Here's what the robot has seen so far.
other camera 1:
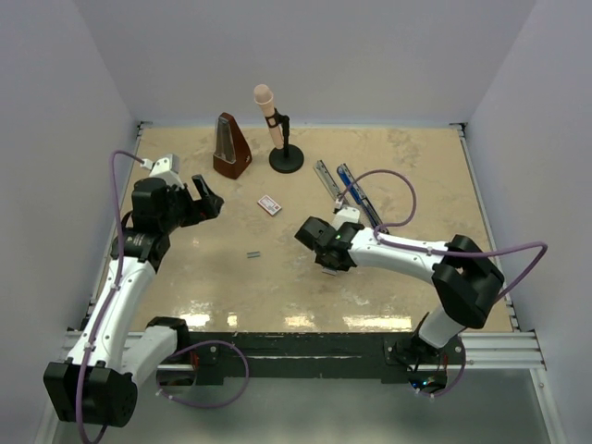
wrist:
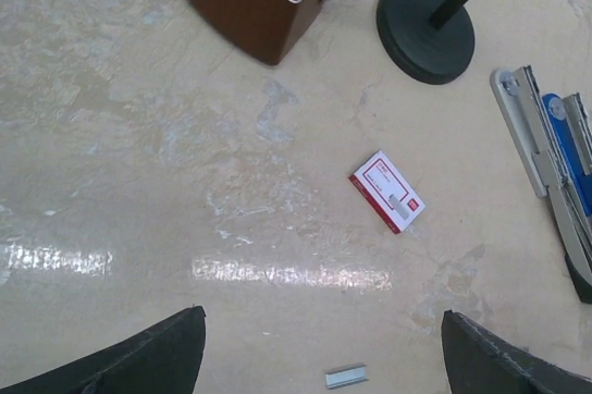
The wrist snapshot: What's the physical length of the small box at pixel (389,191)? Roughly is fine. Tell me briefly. Roughly 7 centimeters.
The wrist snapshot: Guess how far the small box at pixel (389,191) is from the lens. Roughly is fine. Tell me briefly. 38 centimeters or so.
